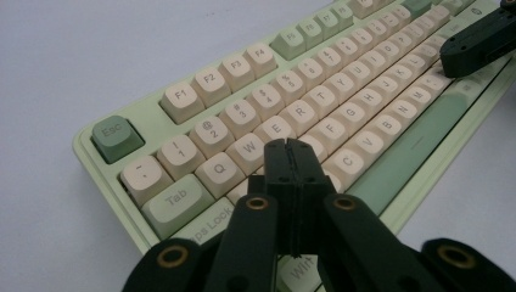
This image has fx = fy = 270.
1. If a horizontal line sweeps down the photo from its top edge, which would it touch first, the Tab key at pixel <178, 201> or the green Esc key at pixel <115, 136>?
The green Esc key
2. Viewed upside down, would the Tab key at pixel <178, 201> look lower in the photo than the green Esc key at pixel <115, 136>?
No
